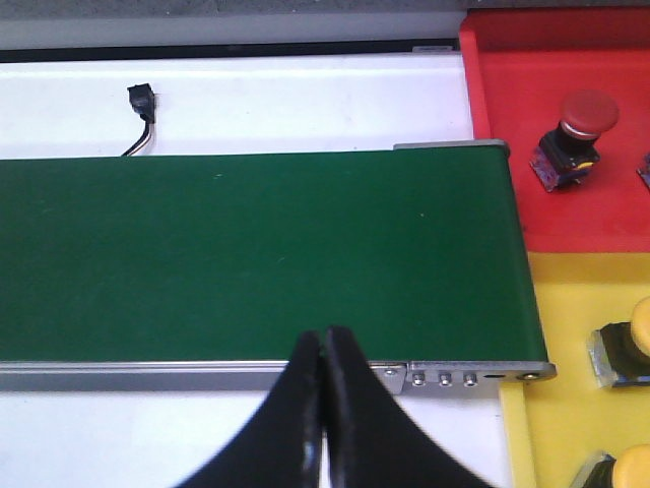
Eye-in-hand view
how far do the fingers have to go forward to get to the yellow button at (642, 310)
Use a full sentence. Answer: Depth-wise, along the approach, the yellow button at (642, 310) lies in front of the fingers by 14.6 centimetres.
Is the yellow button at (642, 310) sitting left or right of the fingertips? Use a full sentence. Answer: To grasp the yellow button at (642, 310), the jaws have to slide right.
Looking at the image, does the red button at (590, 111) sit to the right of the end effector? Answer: Yes.
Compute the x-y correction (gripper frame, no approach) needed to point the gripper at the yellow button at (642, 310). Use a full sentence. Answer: Aligning the claw with the yellow button at (642, 310) in the gripper's frame takes 17.0 centimetres to the right and 6.5 centimetres down.
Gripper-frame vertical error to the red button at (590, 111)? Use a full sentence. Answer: The up/down move of the end effector in its own frame that lines it up with the red button at (590, 111) is 2.8 centimetres up.
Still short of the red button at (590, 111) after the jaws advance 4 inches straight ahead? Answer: Yes.
